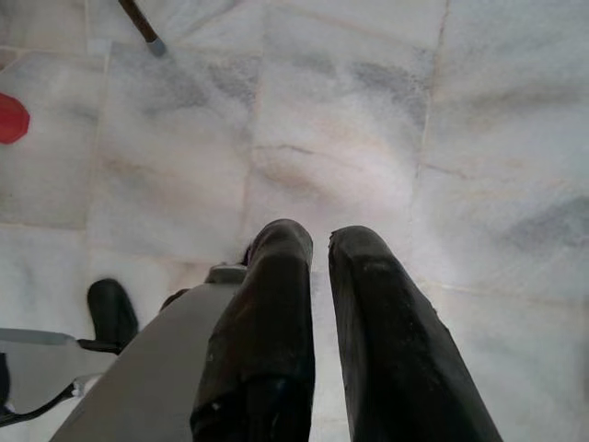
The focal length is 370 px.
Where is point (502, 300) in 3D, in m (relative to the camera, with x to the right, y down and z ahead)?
(0.349, 0.138, 0.618)

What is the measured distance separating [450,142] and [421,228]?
5.99 inches

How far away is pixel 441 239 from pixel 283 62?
400 millimetres

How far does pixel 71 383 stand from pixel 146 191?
0.331m

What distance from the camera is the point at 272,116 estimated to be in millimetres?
627

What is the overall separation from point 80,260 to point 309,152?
0.441 meters

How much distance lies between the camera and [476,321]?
620 millimetres

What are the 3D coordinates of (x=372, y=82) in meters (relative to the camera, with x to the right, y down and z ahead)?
(0.131, -0.228, 0.618)

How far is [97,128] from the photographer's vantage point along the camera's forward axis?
2.109ft

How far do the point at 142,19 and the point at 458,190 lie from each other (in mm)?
573

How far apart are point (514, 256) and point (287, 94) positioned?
46.8cm

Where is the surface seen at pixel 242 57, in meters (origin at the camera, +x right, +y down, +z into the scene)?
(-0.088, -0.274, 0.628)

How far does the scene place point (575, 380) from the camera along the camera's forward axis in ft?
2.013

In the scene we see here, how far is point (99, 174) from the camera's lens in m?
0.643

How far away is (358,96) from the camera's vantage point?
62.0 centimetres

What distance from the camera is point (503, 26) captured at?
609mm

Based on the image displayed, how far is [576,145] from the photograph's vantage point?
606 millimetres

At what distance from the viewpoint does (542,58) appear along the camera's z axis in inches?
23.88
